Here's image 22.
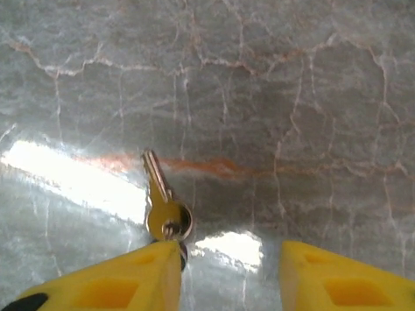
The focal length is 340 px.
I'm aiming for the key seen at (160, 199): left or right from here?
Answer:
left
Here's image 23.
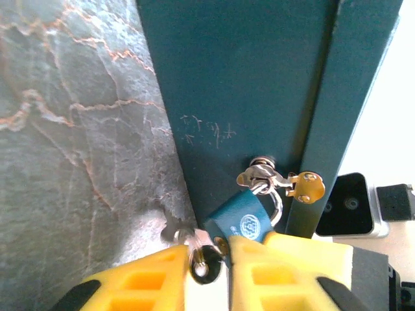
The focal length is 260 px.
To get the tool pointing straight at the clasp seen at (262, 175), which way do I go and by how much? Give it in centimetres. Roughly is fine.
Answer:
2 right; 2 up
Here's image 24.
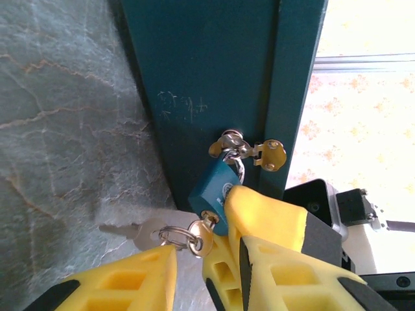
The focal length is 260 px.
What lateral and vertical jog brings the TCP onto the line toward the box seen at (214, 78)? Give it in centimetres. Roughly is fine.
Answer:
0 right; 5 up
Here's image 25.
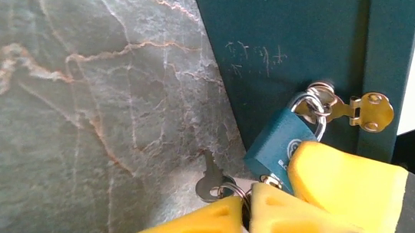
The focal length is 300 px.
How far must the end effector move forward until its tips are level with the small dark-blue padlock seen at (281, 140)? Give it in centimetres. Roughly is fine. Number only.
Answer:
2
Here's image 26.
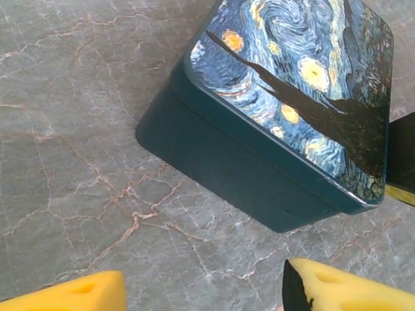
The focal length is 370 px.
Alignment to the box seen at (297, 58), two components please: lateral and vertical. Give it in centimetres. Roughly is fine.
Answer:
5 right; 2 up
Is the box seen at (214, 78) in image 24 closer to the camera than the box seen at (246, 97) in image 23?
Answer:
No
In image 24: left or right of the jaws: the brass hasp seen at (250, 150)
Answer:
right
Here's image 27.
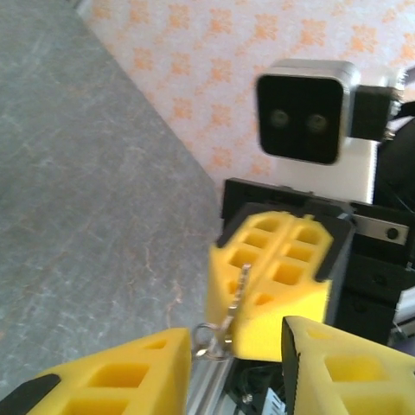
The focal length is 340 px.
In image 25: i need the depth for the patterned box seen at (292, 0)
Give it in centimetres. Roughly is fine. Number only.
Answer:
9
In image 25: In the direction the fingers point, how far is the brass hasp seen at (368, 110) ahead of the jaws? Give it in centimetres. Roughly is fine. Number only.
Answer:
3
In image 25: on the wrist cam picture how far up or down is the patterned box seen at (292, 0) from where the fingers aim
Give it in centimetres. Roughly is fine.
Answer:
6 up
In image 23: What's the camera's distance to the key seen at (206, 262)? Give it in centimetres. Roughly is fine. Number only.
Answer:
10
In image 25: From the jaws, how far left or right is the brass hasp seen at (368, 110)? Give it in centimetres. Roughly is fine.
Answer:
5 right
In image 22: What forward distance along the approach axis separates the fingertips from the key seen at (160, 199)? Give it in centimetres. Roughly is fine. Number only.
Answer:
2
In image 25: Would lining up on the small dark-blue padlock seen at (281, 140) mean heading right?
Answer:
Yes
